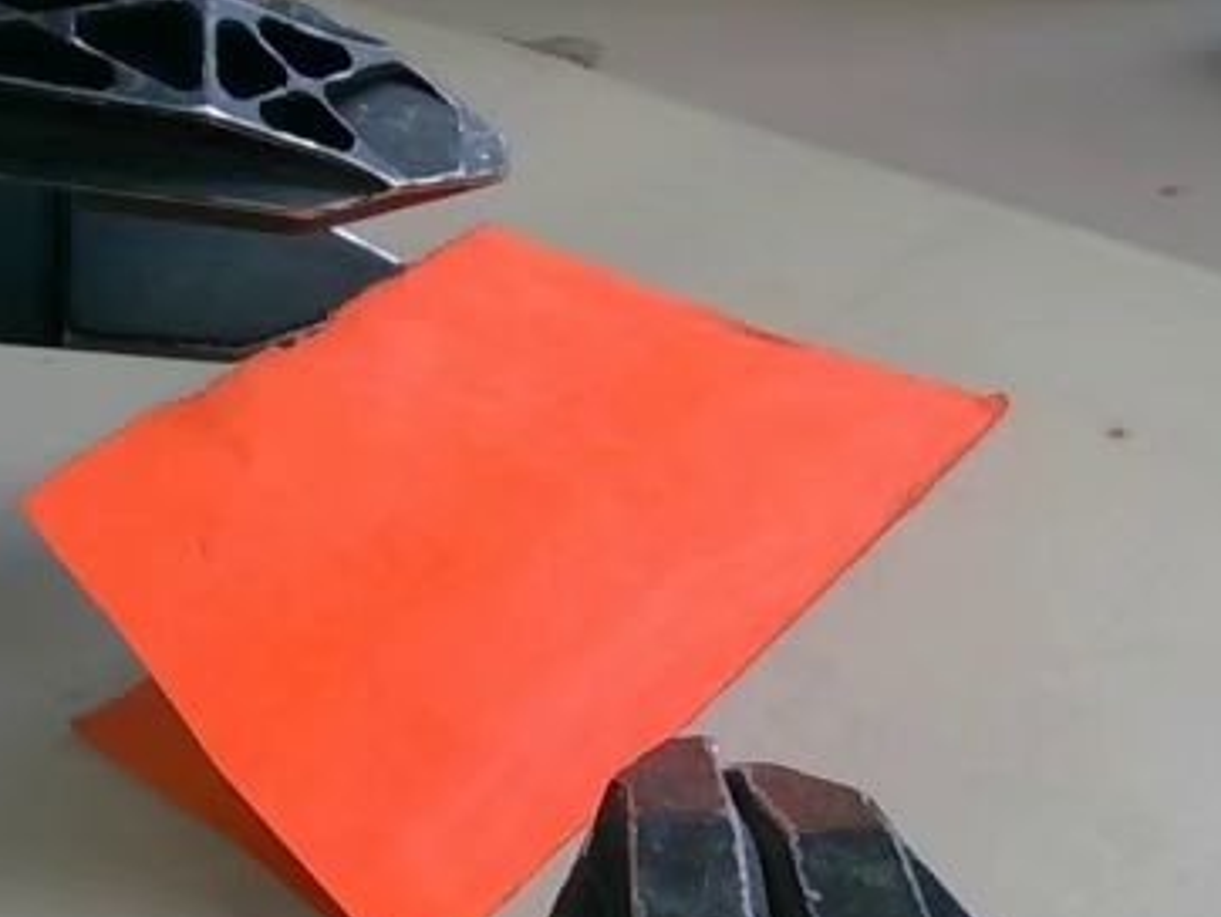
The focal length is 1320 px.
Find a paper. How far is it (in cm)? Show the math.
Pixel: (460, 544)
Endpoints: (320, 334), (691, 717)
Size in pixels = √((691 − 320)² + (717 − 334)²) = 533 px
Actual size ≈ 7.5 cm
Depth = focal length × actual size ÷ size in pixels = 1320 × 7.5 ÷ 533 = 18.6 cm
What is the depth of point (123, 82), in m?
0.133
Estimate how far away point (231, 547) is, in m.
0.171
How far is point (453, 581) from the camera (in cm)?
18.0
